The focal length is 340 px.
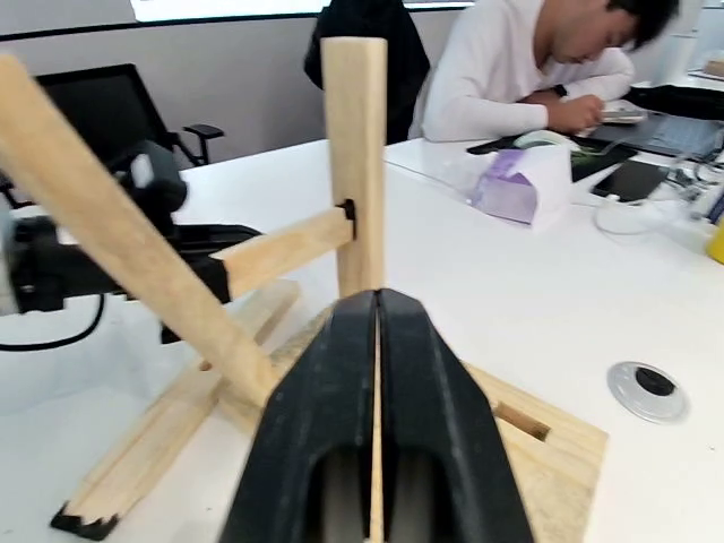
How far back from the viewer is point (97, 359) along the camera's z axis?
0.304 m

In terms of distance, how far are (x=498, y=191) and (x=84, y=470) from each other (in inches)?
20.84

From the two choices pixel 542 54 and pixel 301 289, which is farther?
pixel 542 54

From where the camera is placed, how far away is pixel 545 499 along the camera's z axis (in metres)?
0.200

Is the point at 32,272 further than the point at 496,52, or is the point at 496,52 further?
the point at 496,52

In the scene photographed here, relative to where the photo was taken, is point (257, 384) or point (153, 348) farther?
point (153, 348)

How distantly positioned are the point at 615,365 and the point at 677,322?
10.7 cm

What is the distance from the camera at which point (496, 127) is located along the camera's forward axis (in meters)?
0.782

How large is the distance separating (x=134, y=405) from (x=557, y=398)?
0.331m

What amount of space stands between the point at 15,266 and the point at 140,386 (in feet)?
0.420

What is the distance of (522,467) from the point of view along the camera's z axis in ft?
0.701

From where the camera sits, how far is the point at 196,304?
17.4 centimetres

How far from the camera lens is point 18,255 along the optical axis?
0.197 meters

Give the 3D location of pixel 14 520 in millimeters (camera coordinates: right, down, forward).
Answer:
(-217, 143, 203)

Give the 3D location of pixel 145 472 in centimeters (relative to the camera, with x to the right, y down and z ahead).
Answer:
(-13.9, 11.6, 21.5)

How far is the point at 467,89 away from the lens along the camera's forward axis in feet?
2.557

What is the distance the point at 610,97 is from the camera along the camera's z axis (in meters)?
1.004

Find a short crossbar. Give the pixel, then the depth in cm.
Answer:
[283,253], 22.4 cm
